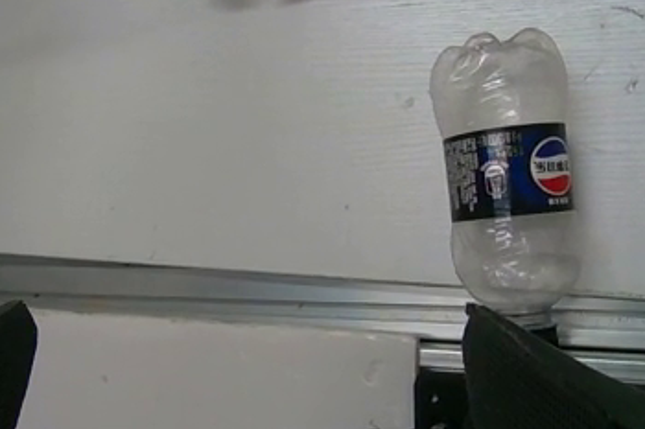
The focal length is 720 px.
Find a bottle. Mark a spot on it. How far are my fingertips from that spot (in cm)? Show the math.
Where the fingertips would meet: at (246, 314), depth ≈ 14.9 cm
Bottle: at (500, 92), depth ≈ 32.5 cm
Ahead = object depth − fingertip depth = 32.5 − 14.9 = 17.6 cm
Right of the fingertips ≈ 10.7 cm
Down from the fingertips ≈ -8.0 cm
Total distance = √(ahead² + right² + down²) = √(17.6² + 10.7² + (-8.0)²) = 22.1 cm
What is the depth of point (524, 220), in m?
0.324
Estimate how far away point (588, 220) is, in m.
0.361
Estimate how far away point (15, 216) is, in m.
0.535
